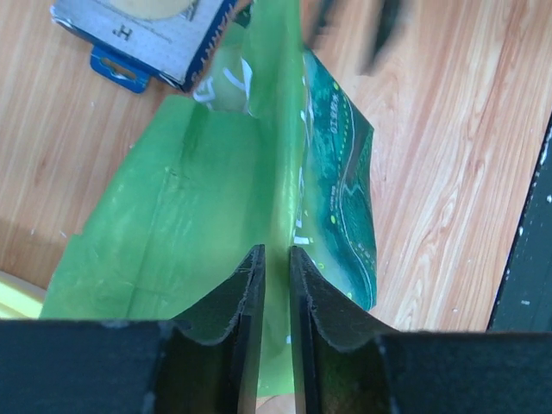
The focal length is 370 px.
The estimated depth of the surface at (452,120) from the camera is 35.8 centimetres.
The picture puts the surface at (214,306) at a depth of 8.6 centimetres.
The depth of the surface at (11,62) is 32.3 centimetres.
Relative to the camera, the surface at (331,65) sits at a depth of 34.8 centimetres.
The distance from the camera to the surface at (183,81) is 30.5 centimetres.
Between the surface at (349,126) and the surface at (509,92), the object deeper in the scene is the surface at (509,92).
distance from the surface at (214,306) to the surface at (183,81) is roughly 25.9 centimetres
